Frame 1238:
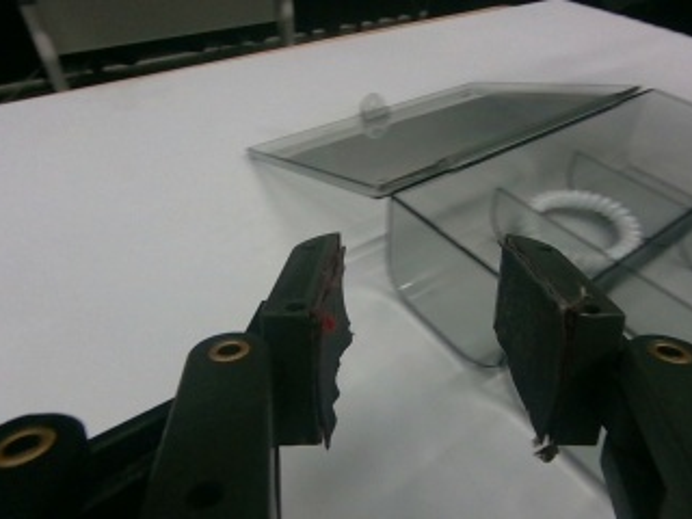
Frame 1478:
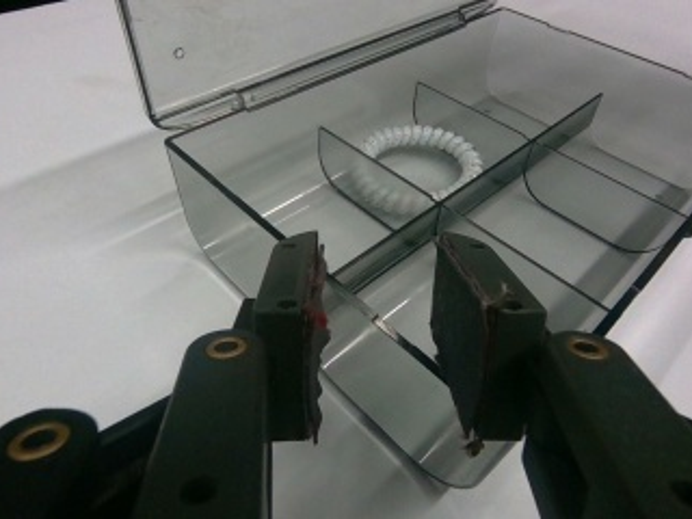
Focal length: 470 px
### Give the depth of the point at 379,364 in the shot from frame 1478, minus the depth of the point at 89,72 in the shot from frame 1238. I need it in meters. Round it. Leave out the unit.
-1.50

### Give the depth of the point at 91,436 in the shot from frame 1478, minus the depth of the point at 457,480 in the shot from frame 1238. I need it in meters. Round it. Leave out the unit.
-0.08

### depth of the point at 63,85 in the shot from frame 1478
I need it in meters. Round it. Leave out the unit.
0.25

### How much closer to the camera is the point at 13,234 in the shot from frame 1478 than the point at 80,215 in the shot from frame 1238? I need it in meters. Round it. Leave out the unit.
0.06

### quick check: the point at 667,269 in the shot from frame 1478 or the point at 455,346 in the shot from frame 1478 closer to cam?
point at 455,346 in the shot from frame 1478

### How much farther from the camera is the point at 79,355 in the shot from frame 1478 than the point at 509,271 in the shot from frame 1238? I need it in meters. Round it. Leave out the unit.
0.05

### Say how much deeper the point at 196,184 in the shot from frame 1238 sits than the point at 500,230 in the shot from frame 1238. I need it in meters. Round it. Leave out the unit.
0.04

